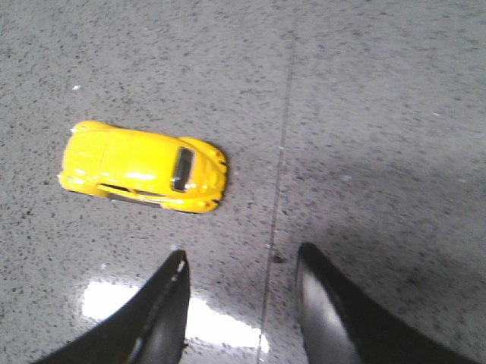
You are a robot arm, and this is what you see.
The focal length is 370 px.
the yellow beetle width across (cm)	4.2
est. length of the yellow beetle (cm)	10.2
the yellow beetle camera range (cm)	22.0
